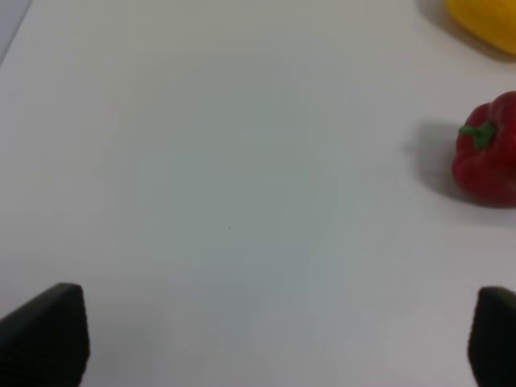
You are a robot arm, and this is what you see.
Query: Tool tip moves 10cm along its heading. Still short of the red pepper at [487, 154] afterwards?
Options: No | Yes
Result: Yes
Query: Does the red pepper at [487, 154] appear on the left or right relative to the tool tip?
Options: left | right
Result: right
